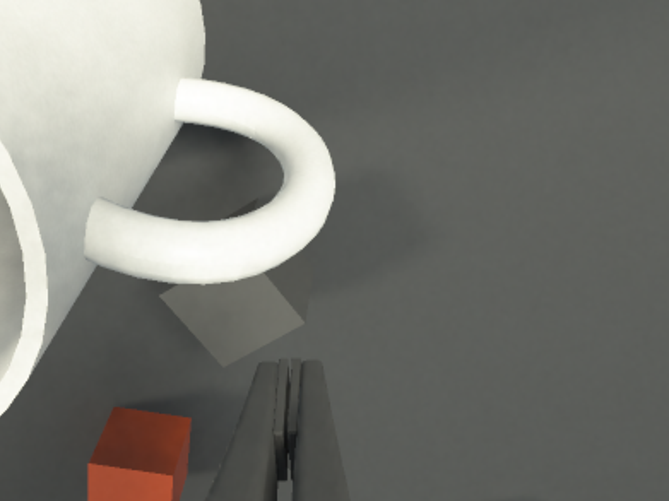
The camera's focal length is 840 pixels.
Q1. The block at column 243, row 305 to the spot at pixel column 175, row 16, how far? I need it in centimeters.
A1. Approximately 7.3 centimeters.

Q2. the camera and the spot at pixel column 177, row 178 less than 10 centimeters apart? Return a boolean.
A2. False

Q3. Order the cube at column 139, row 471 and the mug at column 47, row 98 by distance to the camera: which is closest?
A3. The mug is nearer.

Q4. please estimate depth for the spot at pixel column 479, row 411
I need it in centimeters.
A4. Looks like 25.7 centimeters.

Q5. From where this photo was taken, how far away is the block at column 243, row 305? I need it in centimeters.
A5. I'd estimate 21.1 centimeters.

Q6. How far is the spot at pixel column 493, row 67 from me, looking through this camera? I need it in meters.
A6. About 0.204 meters from the camera.

